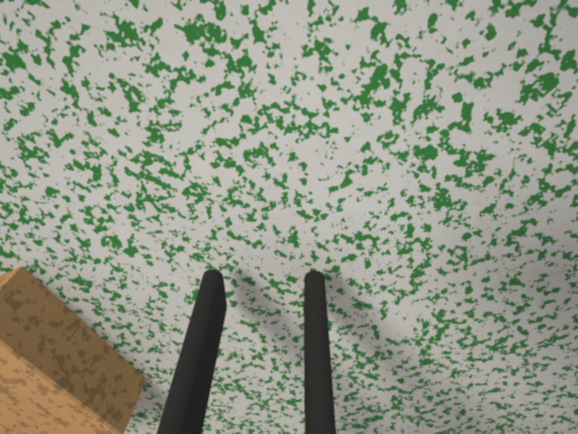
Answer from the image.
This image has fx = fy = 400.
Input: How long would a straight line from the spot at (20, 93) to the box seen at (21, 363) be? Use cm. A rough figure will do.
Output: 8
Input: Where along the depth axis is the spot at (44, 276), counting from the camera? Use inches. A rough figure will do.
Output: 6
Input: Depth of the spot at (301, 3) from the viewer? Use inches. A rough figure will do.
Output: 4
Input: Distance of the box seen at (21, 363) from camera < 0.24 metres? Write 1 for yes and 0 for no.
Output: 1
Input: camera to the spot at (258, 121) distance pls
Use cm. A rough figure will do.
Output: 11
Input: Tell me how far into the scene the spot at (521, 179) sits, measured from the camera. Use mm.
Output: 110
